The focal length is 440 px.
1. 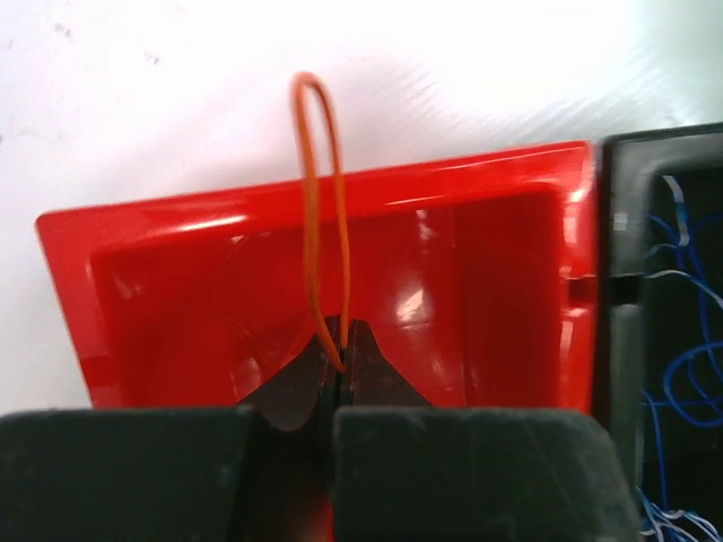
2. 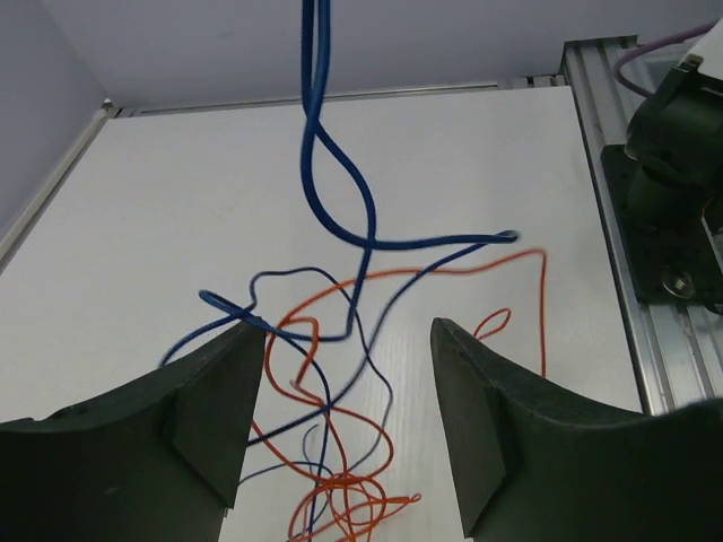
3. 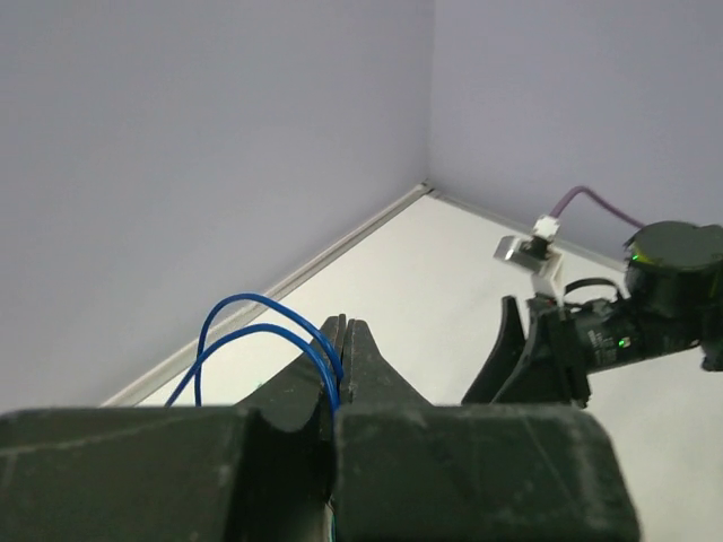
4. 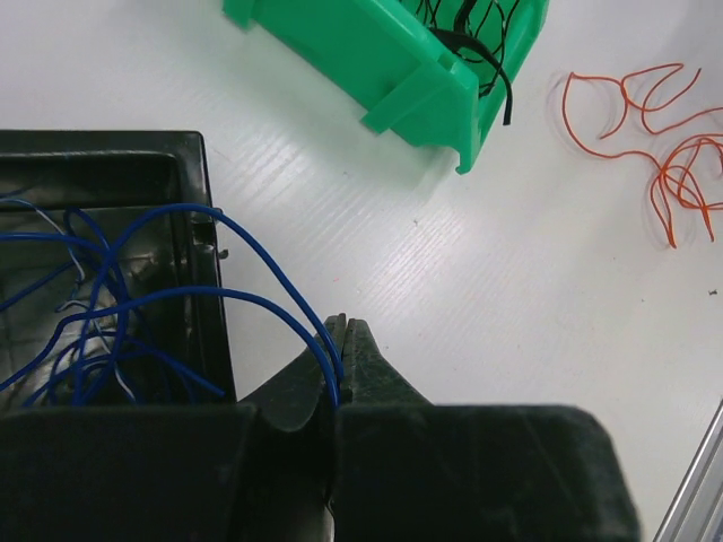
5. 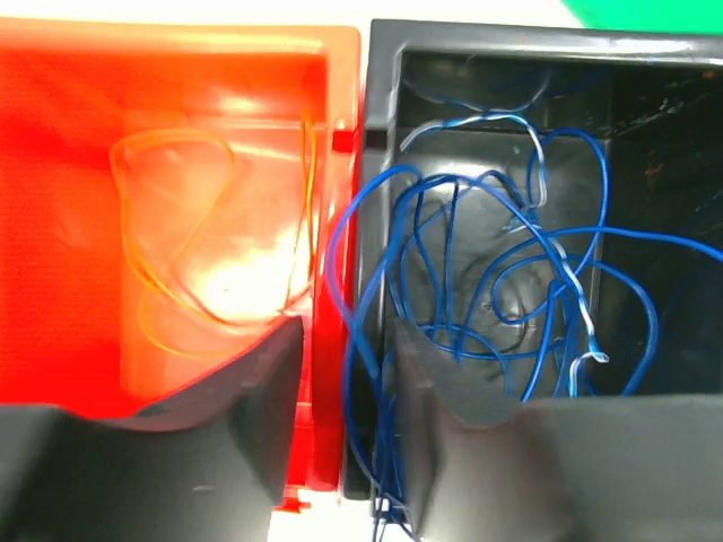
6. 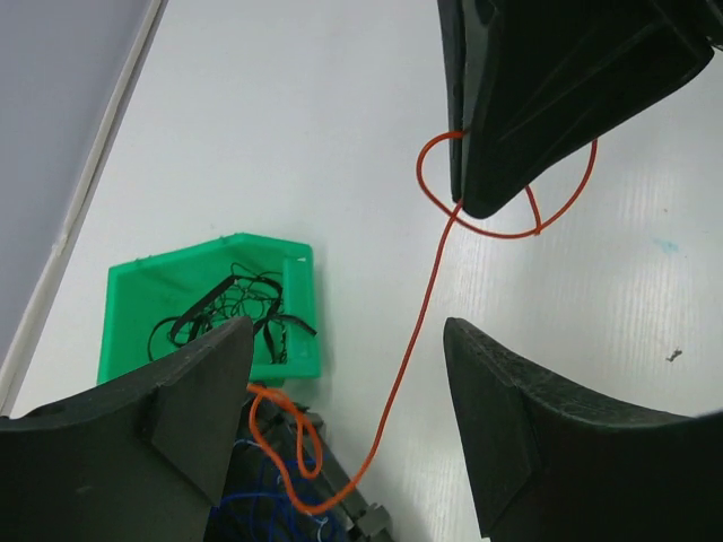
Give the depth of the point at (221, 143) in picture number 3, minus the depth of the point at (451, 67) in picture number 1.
464 millimeters
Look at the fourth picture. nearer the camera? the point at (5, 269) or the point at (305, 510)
The point at (305, 510)
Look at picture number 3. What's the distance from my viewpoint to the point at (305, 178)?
Approximately 784 millimeters
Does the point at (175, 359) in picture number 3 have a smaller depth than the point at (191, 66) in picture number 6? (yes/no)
No
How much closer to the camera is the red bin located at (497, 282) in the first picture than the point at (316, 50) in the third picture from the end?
93 millimeters
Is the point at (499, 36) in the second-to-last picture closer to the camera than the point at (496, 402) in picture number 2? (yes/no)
No
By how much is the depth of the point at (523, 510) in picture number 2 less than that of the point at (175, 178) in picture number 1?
95 millimeters
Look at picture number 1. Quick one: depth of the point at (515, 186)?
Approximately 98 millimeters
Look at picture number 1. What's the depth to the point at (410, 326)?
Approximately 175 millimeters
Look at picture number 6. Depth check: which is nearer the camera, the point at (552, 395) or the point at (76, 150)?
The point at (552, 395)
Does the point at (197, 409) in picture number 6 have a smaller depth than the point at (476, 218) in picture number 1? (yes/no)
Yes
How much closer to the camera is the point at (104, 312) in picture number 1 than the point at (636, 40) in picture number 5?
26 millimeters
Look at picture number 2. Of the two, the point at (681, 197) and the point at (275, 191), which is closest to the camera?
The point at (681, 197)
